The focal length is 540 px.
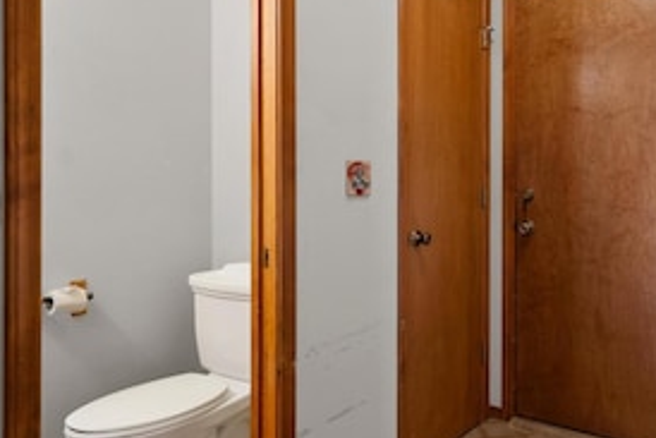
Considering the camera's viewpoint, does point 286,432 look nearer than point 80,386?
Yes

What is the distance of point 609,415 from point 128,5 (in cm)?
269

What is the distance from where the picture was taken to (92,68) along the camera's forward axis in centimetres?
239

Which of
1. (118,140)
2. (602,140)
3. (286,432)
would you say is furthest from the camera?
(118,140)

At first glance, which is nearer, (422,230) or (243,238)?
(422,230)

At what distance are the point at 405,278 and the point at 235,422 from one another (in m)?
0.86

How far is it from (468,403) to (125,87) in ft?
6.64

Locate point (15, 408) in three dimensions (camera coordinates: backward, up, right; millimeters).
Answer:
(-1222, -341, -541)

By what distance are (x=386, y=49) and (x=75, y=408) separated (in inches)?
70.0

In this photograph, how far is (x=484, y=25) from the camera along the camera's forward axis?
2.41 metres

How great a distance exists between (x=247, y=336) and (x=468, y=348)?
970 mm

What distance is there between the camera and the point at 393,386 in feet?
6.83

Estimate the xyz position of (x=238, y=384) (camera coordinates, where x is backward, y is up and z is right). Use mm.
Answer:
(-2273, -615, -283)

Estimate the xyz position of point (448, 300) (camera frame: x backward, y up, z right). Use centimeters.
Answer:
(-232, -35, 56)

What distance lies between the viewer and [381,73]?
1.92 meters

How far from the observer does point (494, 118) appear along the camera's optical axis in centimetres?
246

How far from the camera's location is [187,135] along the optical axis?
273cm

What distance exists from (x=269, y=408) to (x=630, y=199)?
1.58 meters

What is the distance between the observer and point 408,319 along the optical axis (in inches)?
83.2

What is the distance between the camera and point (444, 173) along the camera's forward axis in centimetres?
224

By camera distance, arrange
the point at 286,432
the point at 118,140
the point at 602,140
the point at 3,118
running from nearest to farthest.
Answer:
the point at 3,118, the point at 286,432, the point at 602,140, the point at 118,140

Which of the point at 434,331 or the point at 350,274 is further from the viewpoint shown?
the point at 434,331

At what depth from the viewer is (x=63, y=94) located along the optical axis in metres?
2.33
